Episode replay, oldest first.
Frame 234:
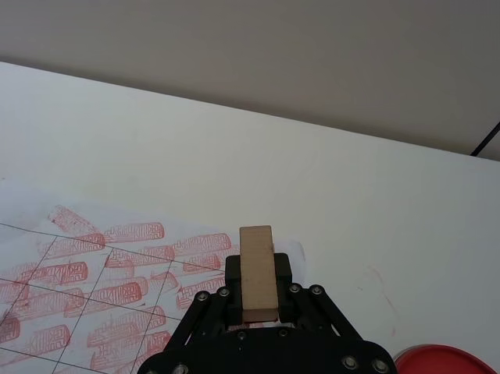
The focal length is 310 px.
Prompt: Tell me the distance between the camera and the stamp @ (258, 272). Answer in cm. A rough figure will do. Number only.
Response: 15

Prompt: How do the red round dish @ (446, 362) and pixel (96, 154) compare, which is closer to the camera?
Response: red round dish @ (446, 362)

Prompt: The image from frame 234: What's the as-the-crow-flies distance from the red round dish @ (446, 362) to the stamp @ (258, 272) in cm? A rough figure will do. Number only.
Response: 10

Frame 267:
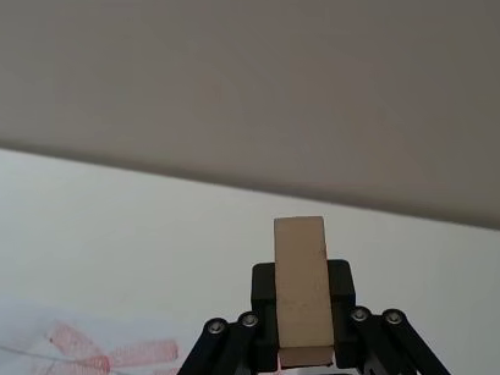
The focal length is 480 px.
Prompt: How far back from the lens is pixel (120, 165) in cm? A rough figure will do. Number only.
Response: 40

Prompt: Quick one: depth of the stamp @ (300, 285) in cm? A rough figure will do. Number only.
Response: 16

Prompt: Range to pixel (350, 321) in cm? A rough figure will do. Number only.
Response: 15

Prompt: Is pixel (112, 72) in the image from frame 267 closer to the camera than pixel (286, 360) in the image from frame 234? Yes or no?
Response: No.

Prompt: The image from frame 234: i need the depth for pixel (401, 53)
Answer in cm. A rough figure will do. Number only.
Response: 20

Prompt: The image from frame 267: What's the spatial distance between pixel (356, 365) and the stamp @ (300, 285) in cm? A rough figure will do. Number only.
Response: 3

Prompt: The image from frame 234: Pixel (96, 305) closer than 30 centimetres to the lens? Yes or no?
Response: Yes.

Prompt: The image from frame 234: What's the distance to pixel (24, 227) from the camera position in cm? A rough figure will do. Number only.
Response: 18

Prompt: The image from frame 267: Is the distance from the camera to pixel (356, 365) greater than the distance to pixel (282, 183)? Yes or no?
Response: No.

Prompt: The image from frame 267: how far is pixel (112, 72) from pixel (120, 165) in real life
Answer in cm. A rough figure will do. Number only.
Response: 9

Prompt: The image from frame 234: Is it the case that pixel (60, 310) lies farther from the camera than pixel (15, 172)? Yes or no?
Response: No.

